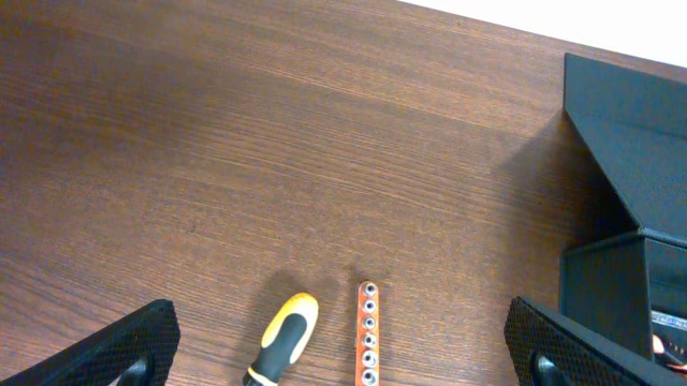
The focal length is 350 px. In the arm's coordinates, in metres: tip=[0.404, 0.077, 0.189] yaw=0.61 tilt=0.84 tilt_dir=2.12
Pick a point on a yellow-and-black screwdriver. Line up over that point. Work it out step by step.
Yellow-and-black screwdriver: at (287, 333)
Going straight down, the gripper lands at: (325, 326)
Offset right in the image ≈ -0.027 m
Offset up in the image ≈ -0.006 m
Image right, in the arm's axes = (cos(yaw), sin(yaw)) = (cos(0.61), sin(0.61)) = (0.820, 0.573)
Image up, in the arm's axes = (-sin(yaw), cos(yaw)) = (-0.573, 0.820)
Move = offset right × image right + offset up × image up = -0.027 × (0.820, 0.573) + (-0.006) × (-0.573, 0.820) = (-0.019, -0.020) m
Target = tip + move = (0.404, 0.077) + (-0.019, -0.020) = (0.385, 0.057) m
Distance to move = √((-0.019)² + (-0.020)²) = 0.028 m
Lined up to begin with (within 0.02 m)? 0.028 ≥ 0.02, so no
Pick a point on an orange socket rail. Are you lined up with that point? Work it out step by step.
Orange socket rail: at (368, 291)
Going straight down, the gripper lands at: (325, 326)
Offset right in the image ≈ 0.033 m
Offset up in the image ≈ 0.026 m
Image right, in the arm's axes = (cos(yaw), sin(yaw)) = (cos(0.61), sin(0.61)) = (0.820, 0.573)
Image up, in the arm's axes = (-sin(yaw), cos(yaw)) = (-0.573, 0.820)
Move = offset right × image right + offset up × image up = 0.033 × (0.820, 0.573) + 0.026 × (-0.573, 0.820) = (0.012, 0.040) m
Target = tip + move = (0.404, 0.077) + (0.012, 0.040) = (0.416, 0.117) m
Distance to move = √(0.012² + 0.040²) = 0.042 m
Lined up (within 0.02 m)? 0.042 ≥ 0.02, so no
